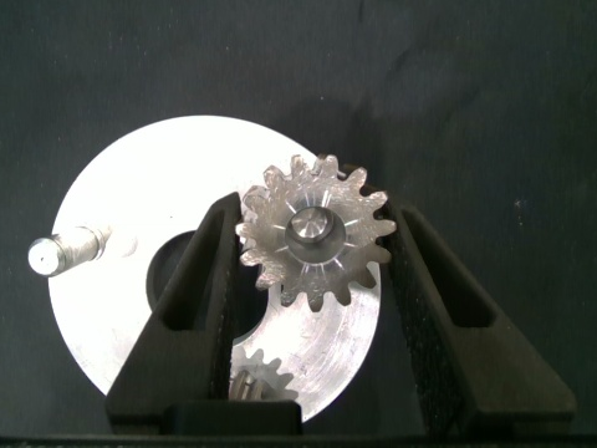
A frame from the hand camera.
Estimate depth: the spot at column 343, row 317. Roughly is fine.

16 cm.

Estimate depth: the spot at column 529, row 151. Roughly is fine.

15 cm.

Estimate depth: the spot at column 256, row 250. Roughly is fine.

10 cm.

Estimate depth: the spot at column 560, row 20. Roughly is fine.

15 cm.

